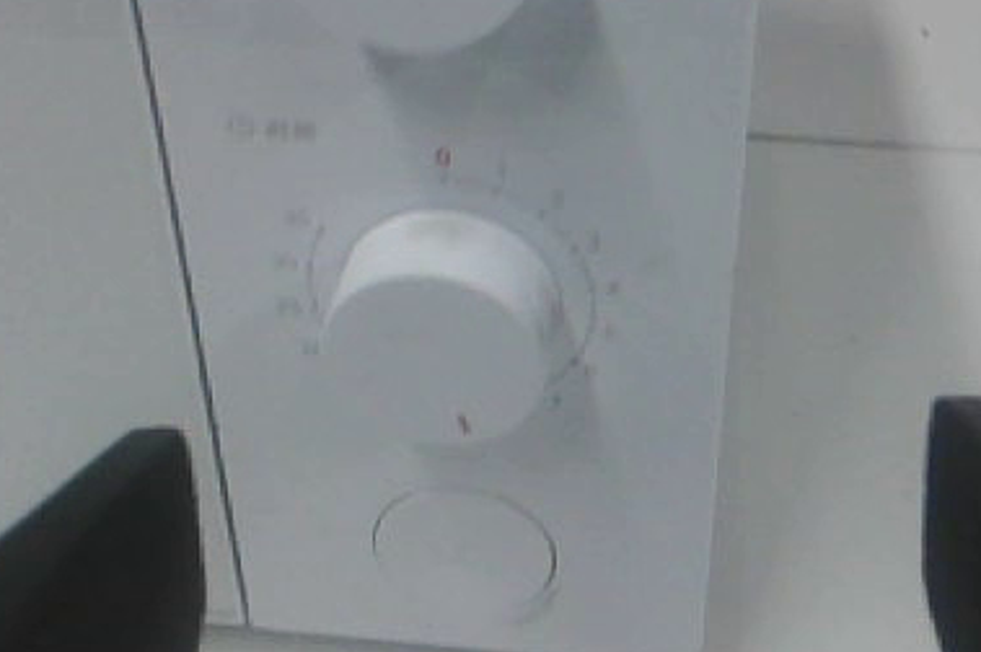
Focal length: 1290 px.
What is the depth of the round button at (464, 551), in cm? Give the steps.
Physical span ~ 3.5 cm
Opposite edges: (376, 522), (553, 581)
Apparent span = sqrt((553 - 376)**2 + (581 - 522)**2) = 187 px
Depth = focal length * physical span / apparent span = 1290 * 3.5 / 187 = 24.1 cm
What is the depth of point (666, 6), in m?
0.184
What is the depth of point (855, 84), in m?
0.503
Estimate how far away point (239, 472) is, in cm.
24.1
